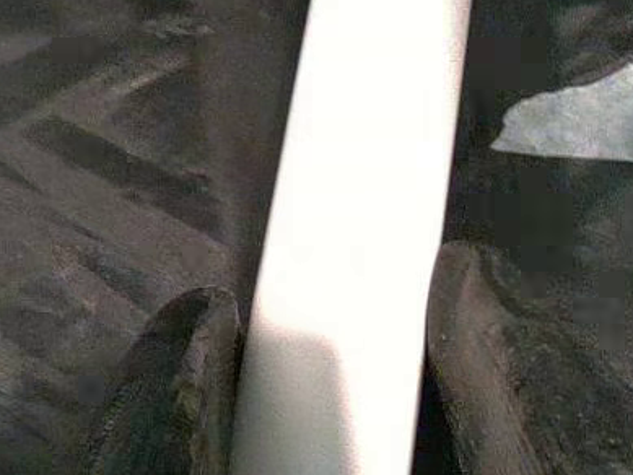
Need the camera-distance difference: the surface at (243, 18) minus the surface at (570, 379). (in cm) No need to be exact.
Answer:
Around 8 cm.
I wonder if the surface at (451, 444) is further away from the camera than the surface at (160, 113).
Answer:
No.
Let me know the depth of the surface at (267, 113). (in cm) No need to be exact.
Answer:
Around 14 cm.
How far does the surface at (488, 90) lie from the point of view of this shot (cm)? No need to be exact.
Answer:
Around 13 cm.
Taking depth into account, what's the distance between the surface at (488, 90) and the surface at (570, 379) (cm)? No need to be exact.
Answer:
Around 8 cm.
From this vantage point, how far off is the surface at (72, 98) (cm)? No need to be exact.
Answer:
Around 15 cm.
